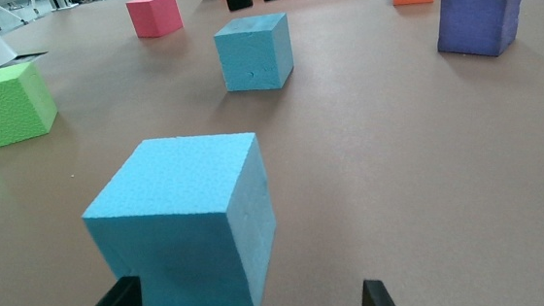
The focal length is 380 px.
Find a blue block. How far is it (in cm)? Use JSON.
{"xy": [184, 221], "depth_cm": 13.9}
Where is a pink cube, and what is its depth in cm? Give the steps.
Position in the image: (155, 17)
Edges: (133, 22), (177, 7)
Apparent size = √((177 − 133)² + (22 − 7)²) = 46 px
Physical size ≈ 8.1 cm
Distance = focal length × physical size ÷ apparent size = 380 × 8.1 ÷ 46 = 66.9 cm
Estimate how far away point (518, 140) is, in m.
0.245
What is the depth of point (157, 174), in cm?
16.2
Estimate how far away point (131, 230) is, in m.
0.145
